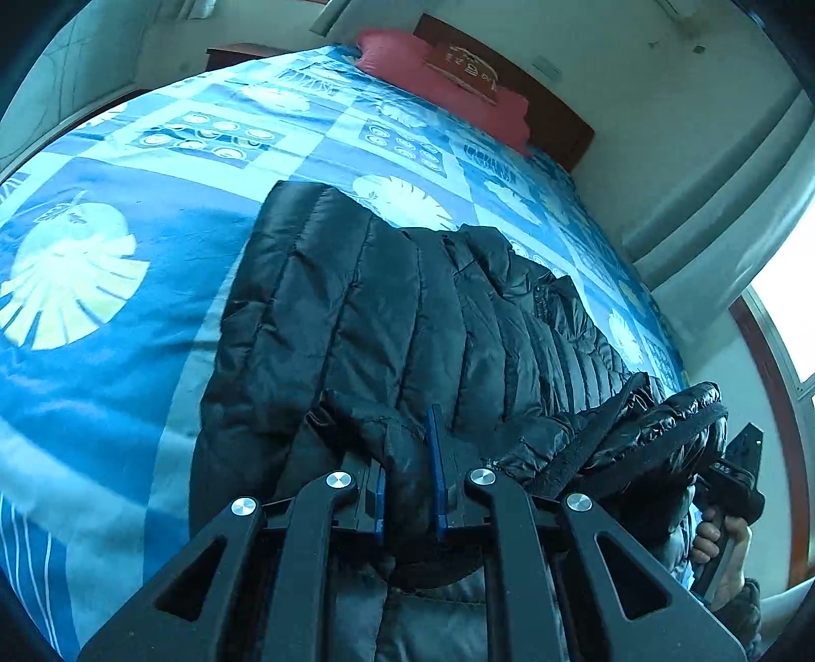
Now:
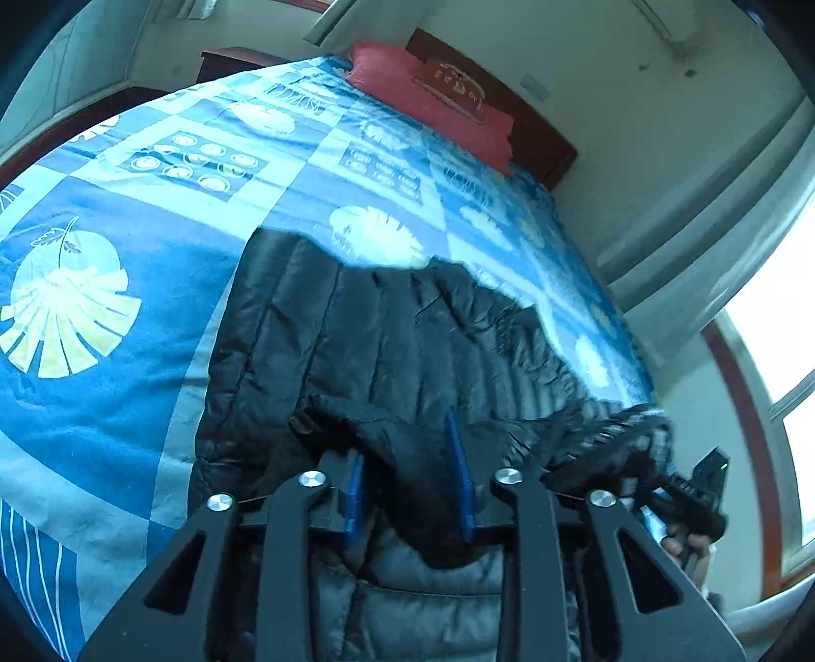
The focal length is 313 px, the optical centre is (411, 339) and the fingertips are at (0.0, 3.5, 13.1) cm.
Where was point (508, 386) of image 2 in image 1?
[554, 351]
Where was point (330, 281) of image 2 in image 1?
[361, 231]
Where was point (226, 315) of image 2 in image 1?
[243, 263]
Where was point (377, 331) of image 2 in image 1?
[415, 282]
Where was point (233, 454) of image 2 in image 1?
[247, 420]
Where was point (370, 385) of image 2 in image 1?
[410, 340]
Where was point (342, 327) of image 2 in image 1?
[375, 276]
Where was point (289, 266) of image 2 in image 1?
[314, 213]
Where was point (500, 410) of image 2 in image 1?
[550, 376]
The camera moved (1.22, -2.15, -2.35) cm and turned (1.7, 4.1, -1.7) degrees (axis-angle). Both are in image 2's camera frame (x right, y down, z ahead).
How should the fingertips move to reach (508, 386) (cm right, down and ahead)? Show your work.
Same point in image 1: (554, 351)
Lens distortion: small
Corrected for the turn = (554, 351) rotated by (-1.7, -4.1, 1.7) degrees = (527, 364)
Shift in y = 364 - 386 = -22 px
Pixels from centre = 364 - 339 = 25 px
Depth = (focal length · move down - pixels from centre · move ahead) / shift = (313 · (-2.15) - 25 · (-2.35)) / (-22) = (-672.95 - (-58.75)) / (-22) = -614.2 / (-22) = 27.9 cm
Right of the camera ≈ 9.0 cm
Down from the camera ≈ 4.3 cm
Offset = (right, down, depth) - fingertips = (9.0, 4.3, 27.9) - (0.0, 3.5, 13.1) = (9.0, 0.8, 14.8) cm
If I closed now, would that point be between the fingertips? no
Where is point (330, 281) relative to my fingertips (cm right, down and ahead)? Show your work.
Same point in image 1: (361, 231)
Lens distortion: too large to triangulate
Estimated depth ≈ 19.2 cm
Right of the camera ≈ -5.1 cm
Down from the camera ≈ -3.7 cm
Offset = (right, down, depth) - fingertips = (-5.1, -3.7, 19.2) - (0.0, 3.5, 13.1) = (-5.1, -7.2, 6.1) cm
If I closed now, would that point be between the fingertips? no
